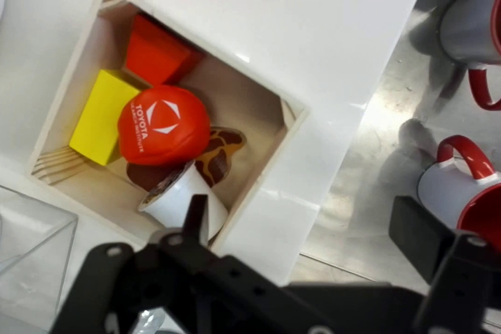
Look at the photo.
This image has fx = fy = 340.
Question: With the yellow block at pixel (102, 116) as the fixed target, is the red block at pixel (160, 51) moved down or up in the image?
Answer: down

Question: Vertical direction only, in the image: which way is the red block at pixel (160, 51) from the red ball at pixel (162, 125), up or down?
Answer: up

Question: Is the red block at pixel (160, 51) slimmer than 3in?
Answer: Yes

